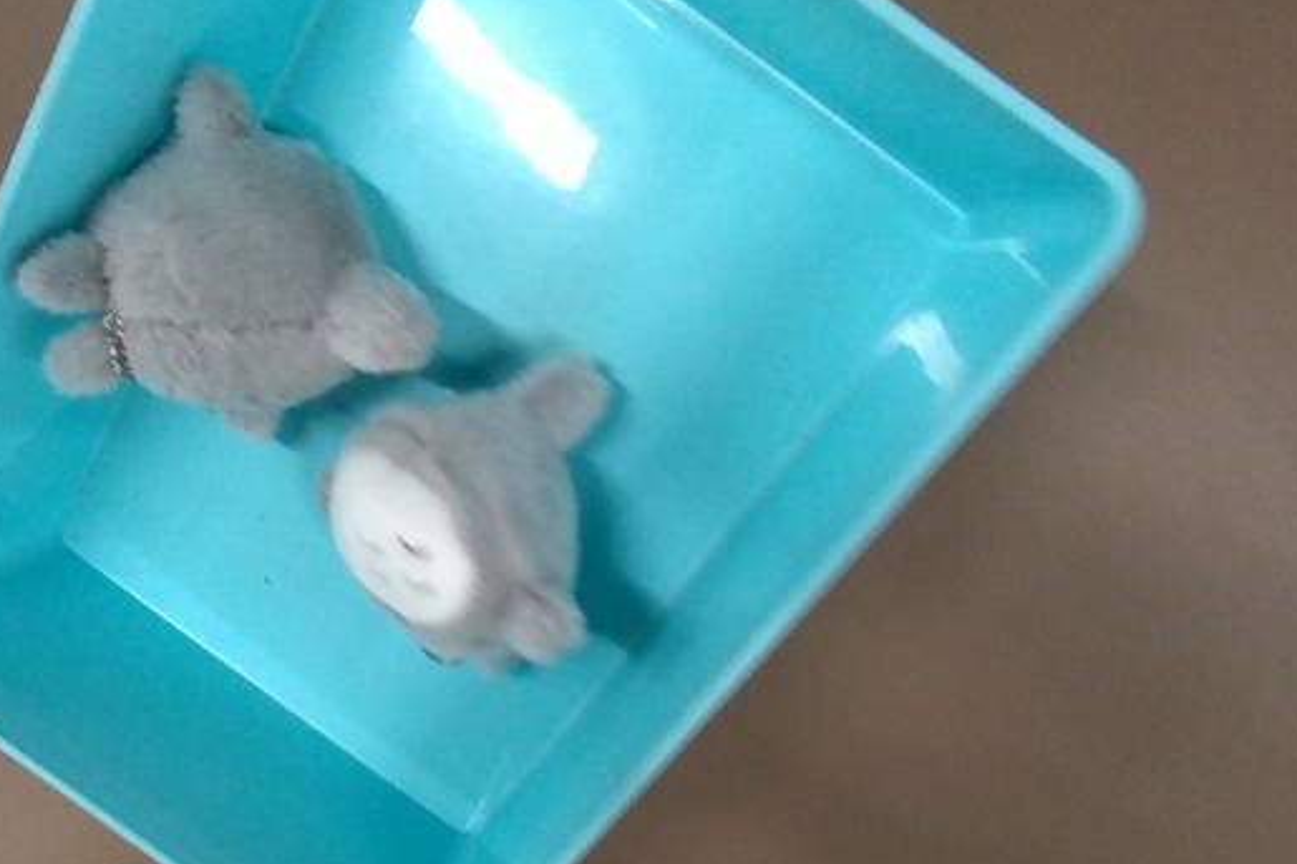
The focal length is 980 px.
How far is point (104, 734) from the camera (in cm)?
35.2
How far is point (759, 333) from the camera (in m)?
0.333
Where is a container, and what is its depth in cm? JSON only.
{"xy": [708, 278], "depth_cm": 33.0}
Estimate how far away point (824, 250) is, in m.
0.321
